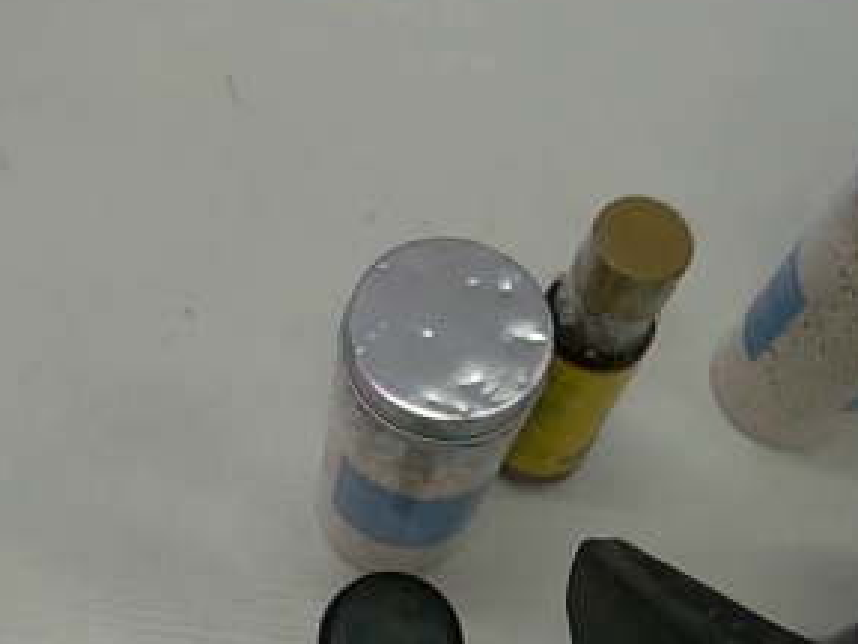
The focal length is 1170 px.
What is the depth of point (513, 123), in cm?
51.5
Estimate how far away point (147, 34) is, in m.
0.54
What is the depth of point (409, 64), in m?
0.53
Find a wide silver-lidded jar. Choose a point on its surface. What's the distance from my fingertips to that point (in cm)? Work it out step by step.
Where the fingertips would meet: pixel (224, 561), depth ≈ 14.9 cm
Wide silver-lidded jar: pixel (442, 326), depth ≈ 30.8 cm
Ahead = object depth − fingertip depth = 30.8 − 14.9 = 15.9 cm
Right of the fingertips ≈ 5.1 cm
Down from the fingertips ≈ -4.4 cm
Distance = √(ahead² + right² + down²) = √(15.9² + 5.1² + (-4.4)²) = 17.3 cm
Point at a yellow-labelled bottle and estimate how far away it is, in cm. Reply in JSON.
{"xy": [633, 257], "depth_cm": 31.6}
